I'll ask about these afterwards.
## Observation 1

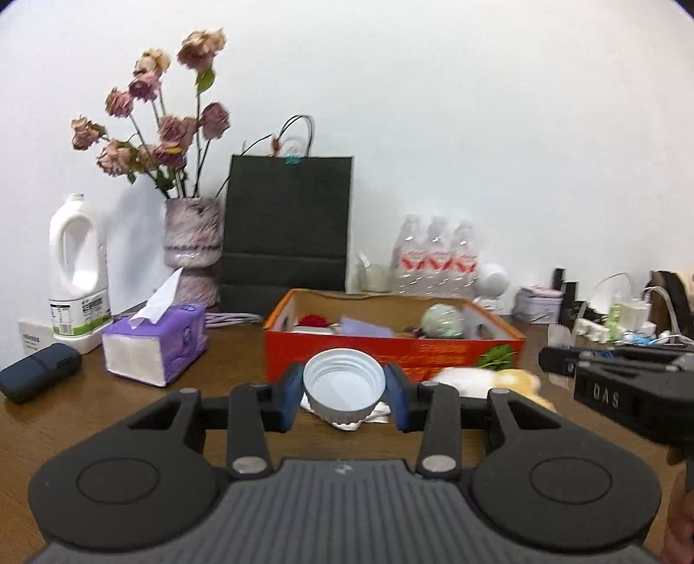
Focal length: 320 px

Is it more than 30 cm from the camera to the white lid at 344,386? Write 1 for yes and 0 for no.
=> 0
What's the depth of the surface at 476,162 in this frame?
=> 69.3 cm
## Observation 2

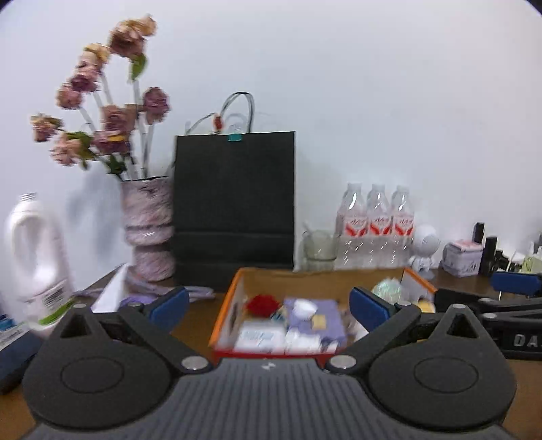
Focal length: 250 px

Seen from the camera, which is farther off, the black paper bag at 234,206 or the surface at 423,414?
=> the black paper bag at 234,206
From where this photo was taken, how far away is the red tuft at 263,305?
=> 40.9 cm
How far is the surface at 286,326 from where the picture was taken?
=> 33.3 cm
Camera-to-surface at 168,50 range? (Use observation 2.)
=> 52.5 cm
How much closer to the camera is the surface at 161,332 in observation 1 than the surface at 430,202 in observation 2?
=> 25.1 cm
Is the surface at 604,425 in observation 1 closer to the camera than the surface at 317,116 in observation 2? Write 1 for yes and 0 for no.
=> 1
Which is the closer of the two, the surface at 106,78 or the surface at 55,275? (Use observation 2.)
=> the surface at 55,275
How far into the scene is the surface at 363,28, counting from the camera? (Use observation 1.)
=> 61.4 cm
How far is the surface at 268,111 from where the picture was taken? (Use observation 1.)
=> 66.2 cm
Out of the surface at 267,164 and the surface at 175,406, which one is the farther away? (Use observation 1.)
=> the surface at 267,164
